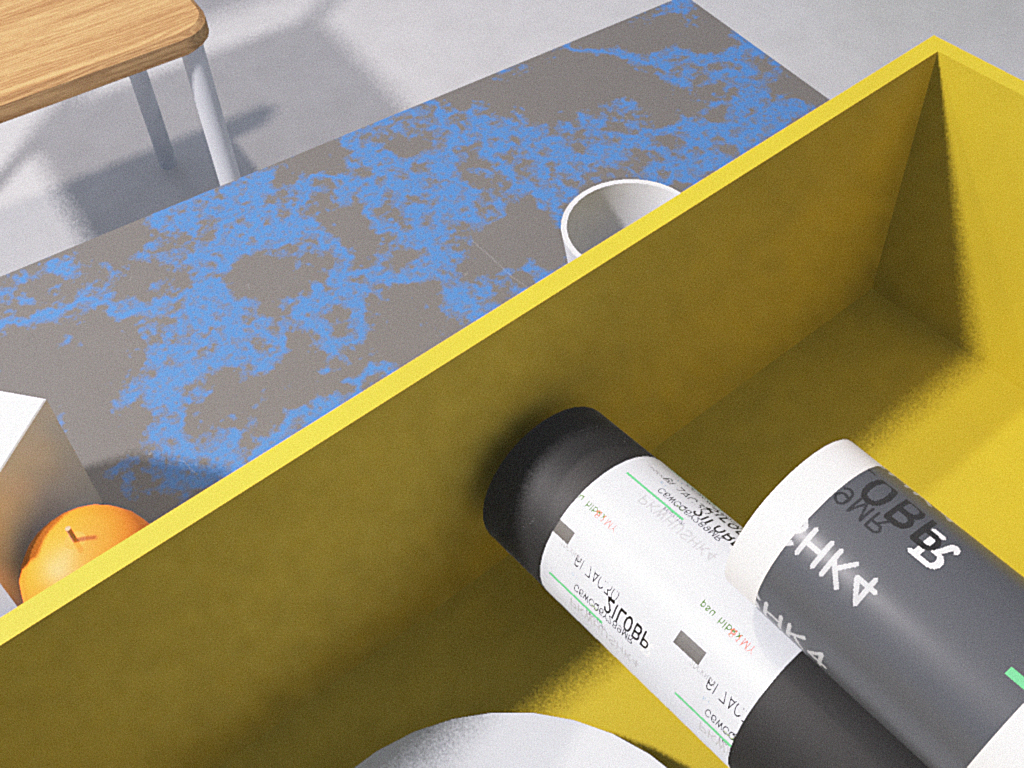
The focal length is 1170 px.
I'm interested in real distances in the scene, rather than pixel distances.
Going straight from the spot at (793, 618) to the spot at (27, 203) covers 173.0 centimetres.
Measured in 3D, the distance from the spot at (587, 428) to the spot at (710, 364) is 13.3 centimetres.
Between the spot at (326, 435) and the spot at (640, 432), the more distant from the lens is the spot at (640, 432).
Checking the spot at (793, 618) against the spot at (587, 428), the one with less depth is the spot at (793, 618).
The camera sees the spot at (27, 203) at a depth of 184.8 centimetres.
